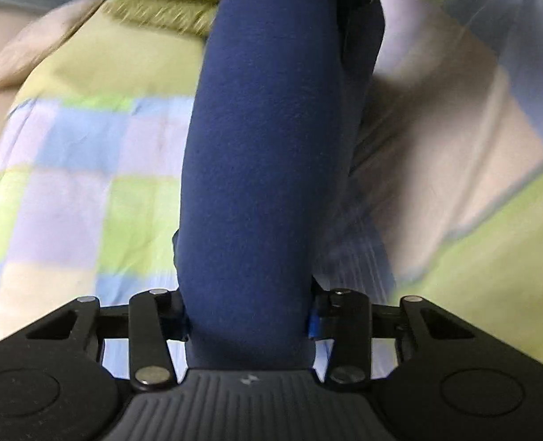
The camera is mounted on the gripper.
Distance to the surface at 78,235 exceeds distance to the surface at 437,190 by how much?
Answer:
0.272 m, approximately.
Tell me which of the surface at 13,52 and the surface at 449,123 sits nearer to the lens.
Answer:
The closer one is the surface at 449,123.
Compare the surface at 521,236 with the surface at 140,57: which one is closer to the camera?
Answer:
Looks like the surface at 521,236.
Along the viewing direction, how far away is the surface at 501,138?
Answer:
It's about 0.168 m away.
